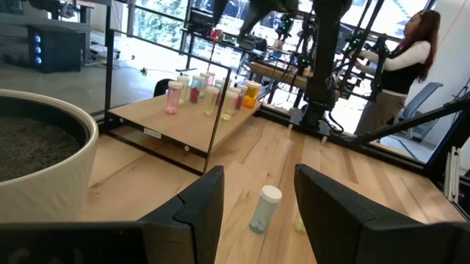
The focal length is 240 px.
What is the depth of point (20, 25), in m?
2.24
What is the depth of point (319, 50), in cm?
60.3
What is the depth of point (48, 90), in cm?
207.1
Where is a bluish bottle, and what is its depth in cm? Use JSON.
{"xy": [264, 209], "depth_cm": 30.4}
